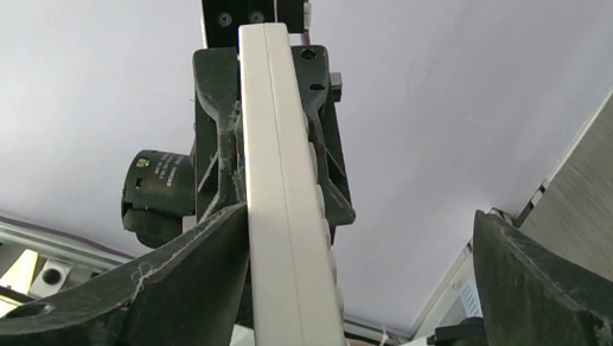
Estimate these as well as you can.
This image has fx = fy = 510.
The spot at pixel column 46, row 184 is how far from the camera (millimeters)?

Looks like 781 millimeters.

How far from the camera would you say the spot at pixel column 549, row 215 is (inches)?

Maybe 25.0 inches.

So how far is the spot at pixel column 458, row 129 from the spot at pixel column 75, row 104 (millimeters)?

Just about 522 millimeters.

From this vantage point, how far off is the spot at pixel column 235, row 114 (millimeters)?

That's 207 millimeters.

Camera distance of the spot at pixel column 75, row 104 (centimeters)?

Looks like 72.0 centimeters.

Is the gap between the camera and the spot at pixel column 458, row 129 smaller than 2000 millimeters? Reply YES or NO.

YES

